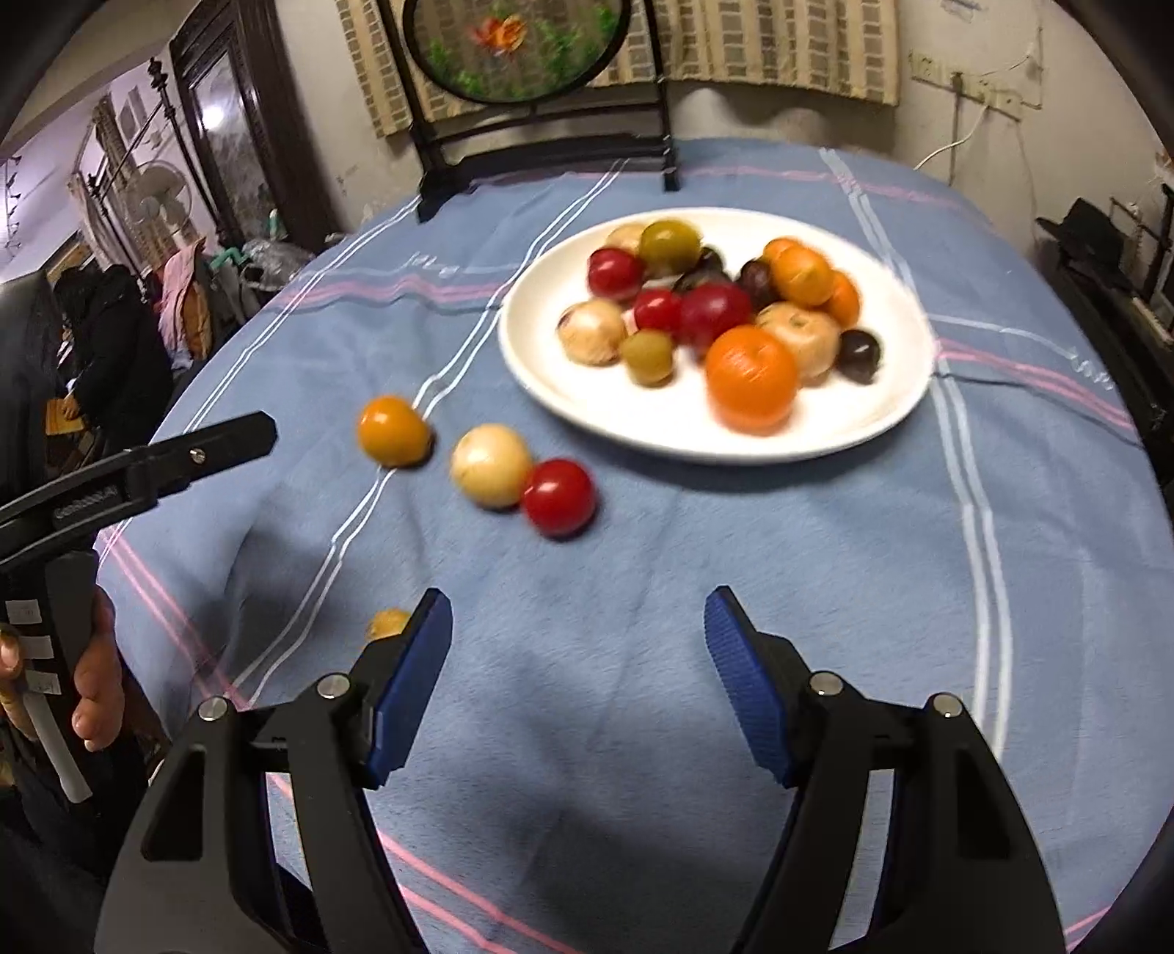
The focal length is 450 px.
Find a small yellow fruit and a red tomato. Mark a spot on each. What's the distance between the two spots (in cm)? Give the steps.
Small yellow fruit: at (389, 621), depth ≈ 16.1 cm
Red tomato: at (560, 492), depth ≈ 18.0 cm
Gap across the image ≈ 8.4 cm
Depth gap = 18.0 − 16.1 = 1.9 cm
Distance = √(gap across the image² + depth gap²) = √(8.4² + 1.9²) = 8.6 cm
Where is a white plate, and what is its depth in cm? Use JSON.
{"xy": [837, 415], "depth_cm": 19.9}
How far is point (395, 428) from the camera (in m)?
0.218
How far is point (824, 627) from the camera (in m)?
0.147
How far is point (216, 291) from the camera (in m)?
1.441
